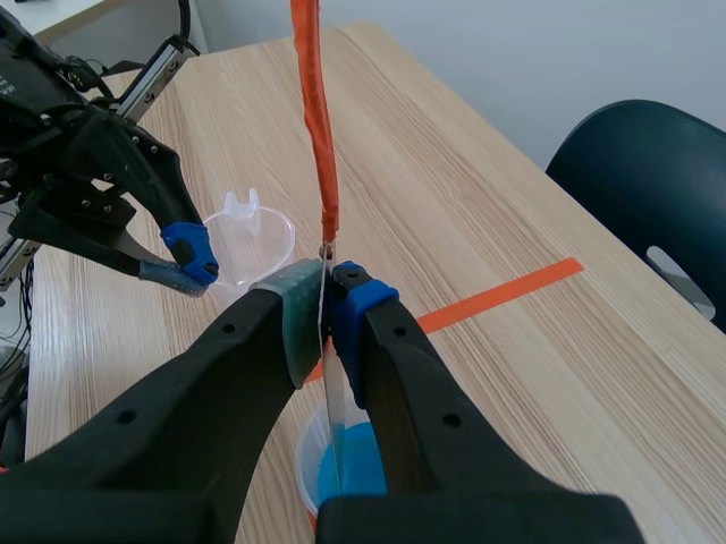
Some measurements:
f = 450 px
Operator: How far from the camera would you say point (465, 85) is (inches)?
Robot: 40.2 in
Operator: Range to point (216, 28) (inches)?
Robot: 50.2 in
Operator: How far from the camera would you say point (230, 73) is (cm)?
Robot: 74.8 cm
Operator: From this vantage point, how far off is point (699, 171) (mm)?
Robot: 480 mm
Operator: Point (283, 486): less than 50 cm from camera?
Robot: Yes
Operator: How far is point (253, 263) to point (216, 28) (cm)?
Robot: 113.4 cm
